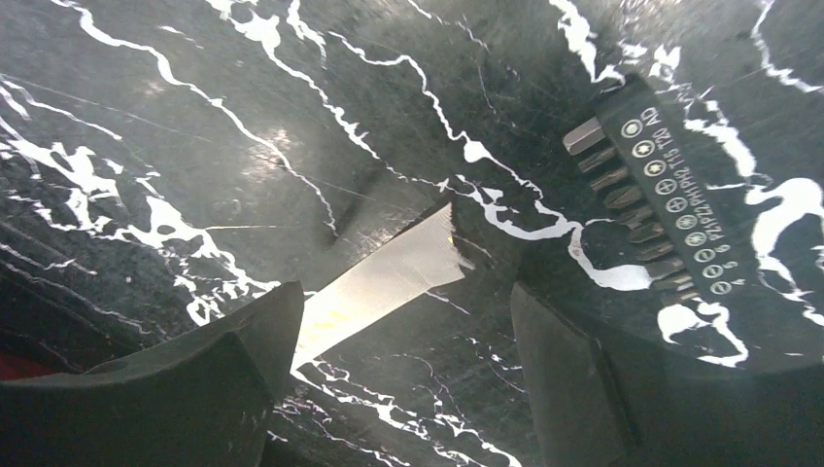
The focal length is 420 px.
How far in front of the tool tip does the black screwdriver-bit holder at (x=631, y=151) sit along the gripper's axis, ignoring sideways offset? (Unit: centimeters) About 0.6 centimeters.
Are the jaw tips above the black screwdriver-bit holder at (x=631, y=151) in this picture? No.
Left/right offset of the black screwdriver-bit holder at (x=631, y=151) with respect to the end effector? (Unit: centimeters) 6.6 centimeters to the right or so.
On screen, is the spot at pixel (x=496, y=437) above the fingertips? No.
